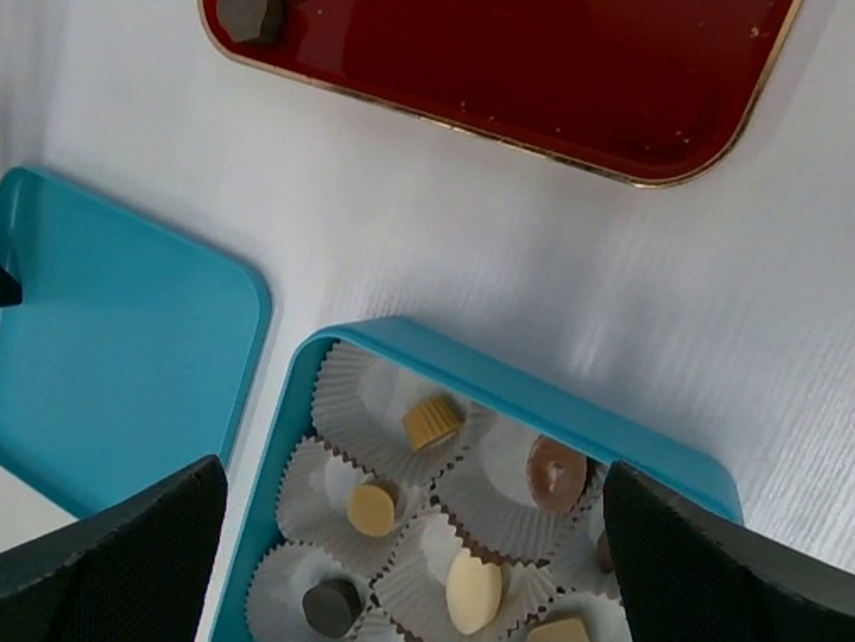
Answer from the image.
How far does the hand have to reach forward to get level with the blue lid at 108,380 (centimeters)? Answer: 16.6 centimeters
How far is it, along the gripper's heading, from the fingertips to the tray at 634,88 (centimeters)? Answer: 16.9 centimeters
Verify: TCP axis passes within 4 centimeters of the tray at 634,88. Yes or no? Answer: no
Left or right: where is the blue lid at 108,380 relative to the jaws? Answer: left
